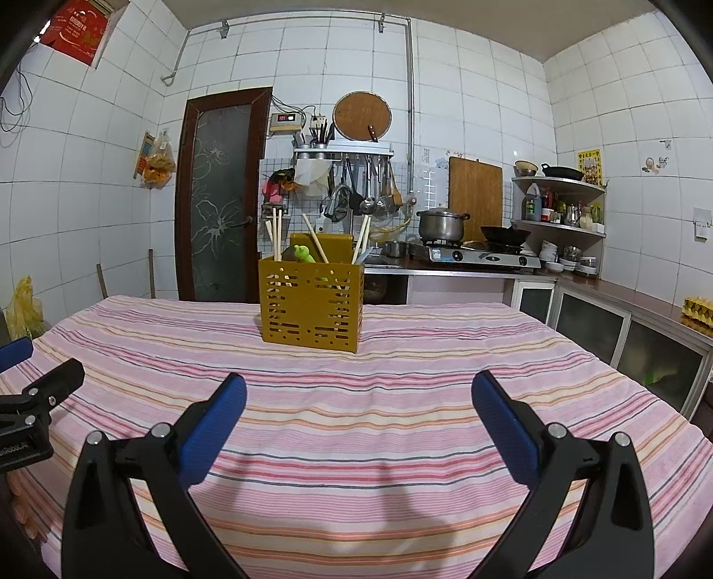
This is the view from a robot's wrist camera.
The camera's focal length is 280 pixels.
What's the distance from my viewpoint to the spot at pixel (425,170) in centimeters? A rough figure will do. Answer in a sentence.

The distance between the lens and the spot at pixel (425,170) is 163 centimetres.

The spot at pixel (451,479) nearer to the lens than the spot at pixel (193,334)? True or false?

True.

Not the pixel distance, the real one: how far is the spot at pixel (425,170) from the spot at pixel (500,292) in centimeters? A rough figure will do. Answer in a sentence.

Measured in 3D, the distance from the spot at pixel (425,170) to the spot at pixel (500,292) is 91 centimetres.

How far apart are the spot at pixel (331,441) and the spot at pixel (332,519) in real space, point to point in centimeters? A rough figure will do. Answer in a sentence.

The segment joining the spot at pixel (331,441) and the spot at pixel (332,519) has a length of 8 centimetres.

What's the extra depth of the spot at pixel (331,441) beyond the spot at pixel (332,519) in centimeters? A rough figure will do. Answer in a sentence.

From the viewpoint, the spot at pixel (331,441) is farther than the spot at pixel (332,519) by approximately 8 centimetres.

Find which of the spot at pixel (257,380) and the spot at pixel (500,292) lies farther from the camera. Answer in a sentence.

Between the spot at pixel (257,380) and the spot at pixel (500,292), the more distant from the lens is the spot at pixel (500,292).

